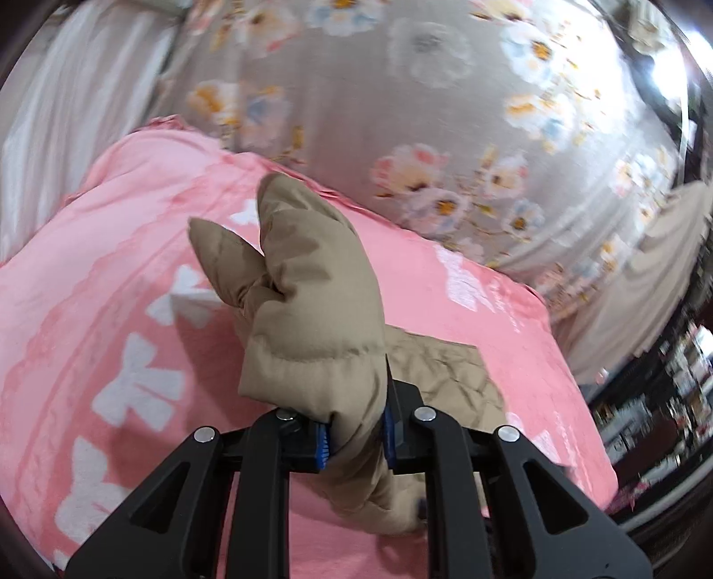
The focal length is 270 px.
For point (358, 177) versus point (477, 425), closer to the camera is point (477, 425).
Point (465, 381) has a depth from the camera of 14.9 in.
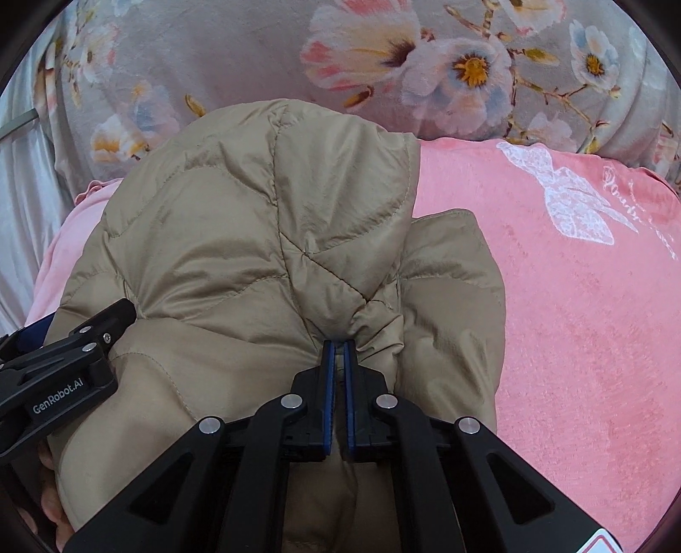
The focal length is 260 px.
For point (319, 435) versus point (187, 239), closer to the camera is point (319, 435).
Point (510, 96) has a depth from the camera of 12.1 in.
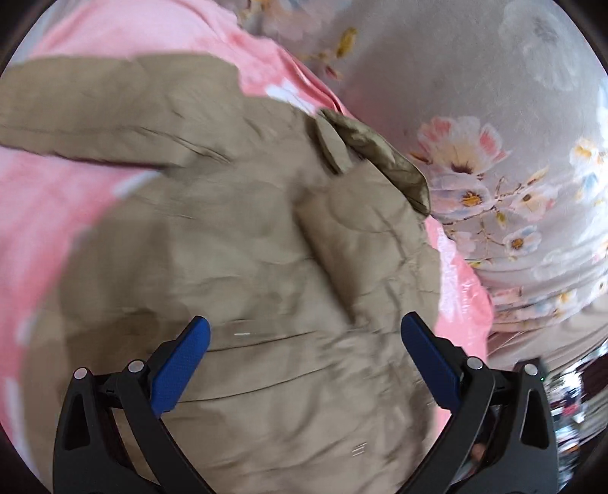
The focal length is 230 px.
For point (325, 129) versus point (432, 137), closer to the camera is point (325, 129).
Point (159, 105) has a depth from the camera of 6.3 in.
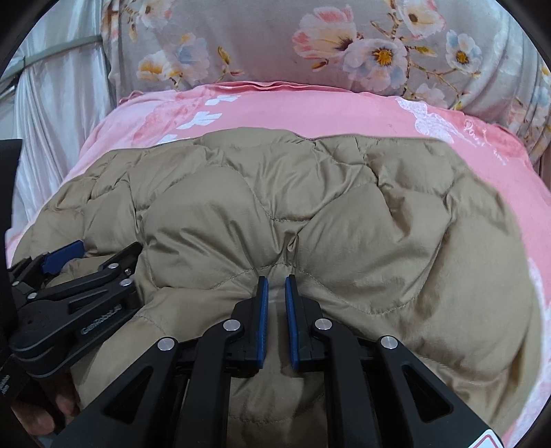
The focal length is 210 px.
For point (269, 232) versus point (300, 121), closer to the camera is point (269, 232).
Point (216, 69) has a depth from the camera of 20.8 in.
